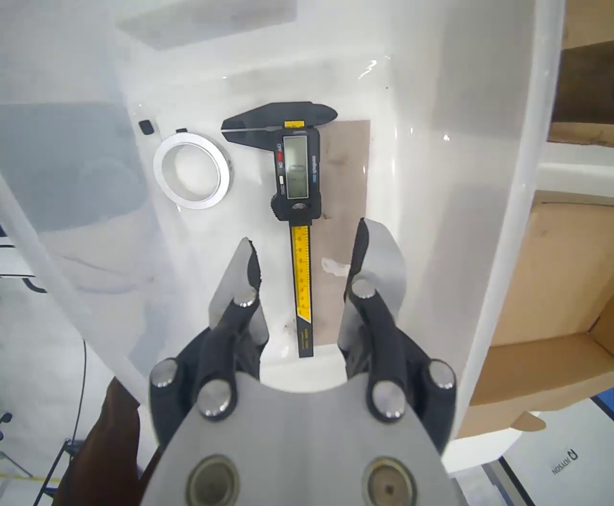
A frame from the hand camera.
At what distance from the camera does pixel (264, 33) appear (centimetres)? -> Roughly 12.8 cm.
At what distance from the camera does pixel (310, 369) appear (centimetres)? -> Roughly 26.5 cm.
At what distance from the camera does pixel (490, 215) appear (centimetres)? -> Roughly 10.3 cm.
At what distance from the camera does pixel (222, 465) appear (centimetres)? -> Roughly 4.6 cm.
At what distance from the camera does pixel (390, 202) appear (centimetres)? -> Roughly 18.3 cm.
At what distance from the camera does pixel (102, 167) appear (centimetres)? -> Roughly 14.9 cm.
